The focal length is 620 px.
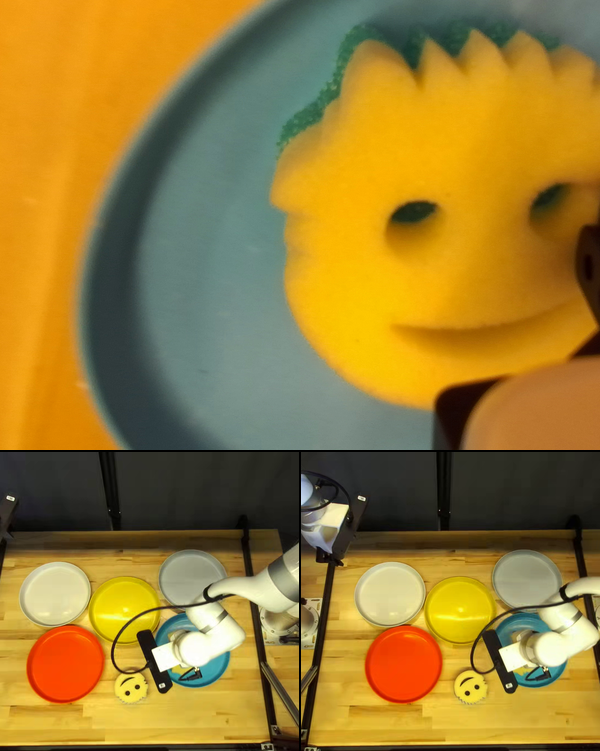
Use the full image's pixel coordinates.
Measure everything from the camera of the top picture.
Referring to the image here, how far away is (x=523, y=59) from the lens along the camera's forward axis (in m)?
0.127

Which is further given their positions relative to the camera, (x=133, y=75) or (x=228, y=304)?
(x=228, y=304)

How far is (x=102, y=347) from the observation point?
0.182 m

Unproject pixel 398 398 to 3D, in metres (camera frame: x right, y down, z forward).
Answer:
(0.028, 0.049, 0.171)

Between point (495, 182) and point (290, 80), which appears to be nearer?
point (495, 182)

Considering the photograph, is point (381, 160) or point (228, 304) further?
point (228, 304)

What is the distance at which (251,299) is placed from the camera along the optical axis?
20.1 cm

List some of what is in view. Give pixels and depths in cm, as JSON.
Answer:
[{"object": "blue plate", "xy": [186, 317], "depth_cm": 20.1}, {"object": "sponge", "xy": [473, 260], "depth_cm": 15.1}]

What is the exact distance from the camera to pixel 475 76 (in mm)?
128

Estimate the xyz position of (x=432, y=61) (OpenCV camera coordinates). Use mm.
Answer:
(28, -35, 129)

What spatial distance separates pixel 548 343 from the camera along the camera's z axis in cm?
16.4

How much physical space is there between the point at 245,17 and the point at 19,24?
5.4cm

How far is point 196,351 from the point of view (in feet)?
0.686

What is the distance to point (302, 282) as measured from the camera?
0.152 meters

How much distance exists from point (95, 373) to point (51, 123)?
0.224 feet

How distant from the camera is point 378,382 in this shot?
0.167m
